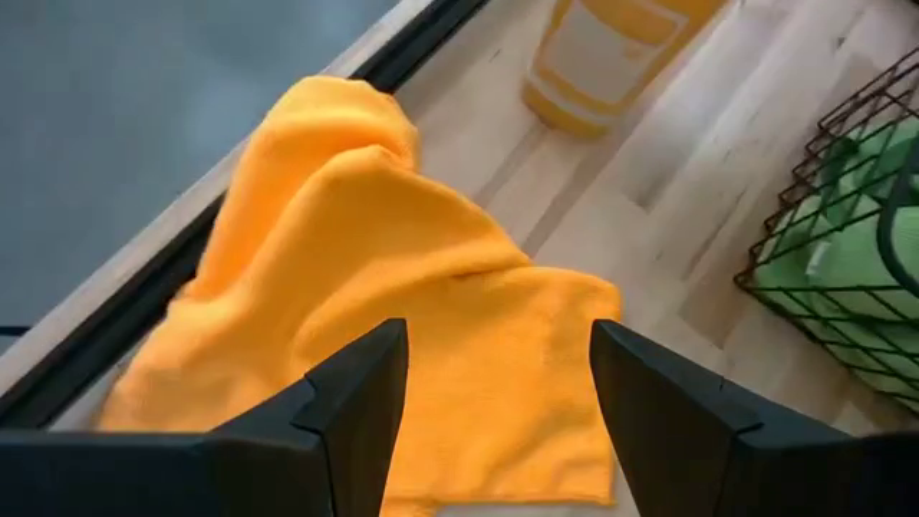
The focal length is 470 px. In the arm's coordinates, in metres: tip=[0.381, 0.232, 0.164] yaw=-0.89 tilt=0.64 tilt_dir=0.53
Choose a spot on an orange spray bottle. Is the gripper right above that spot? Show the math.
Orange spray bottle: at (603, 65)
Where the gripper would land: (451, 375)
Error right in the picture: about 0.078 m
Error up in the picture: about 0.165 m
Picture right, in the arm's axes = (cos(yaw), sin(yaw)) = (cos(-0.89), sin(-0.89)) = (0.629, -0.777)
Picture up, in the arm's axes = (-sin(yaw), cos(yaw)) = (0.777, 0.629)
Move = error right * picture right + error up * picture up = 0.078 * (0.629, -0.777) + 0.165 * (0.777, 0.629) = (0.177, 0.043) m
New position = tip + move = (0.381, 0.232) + (0.177, 0.043) = (0.558, 0.275) m
Distance to move = sqrt(0.177^2 + 0.043^2) = 0.182 m
Lined up (within 0.02 m)? 0.182 >= 0.02, so no
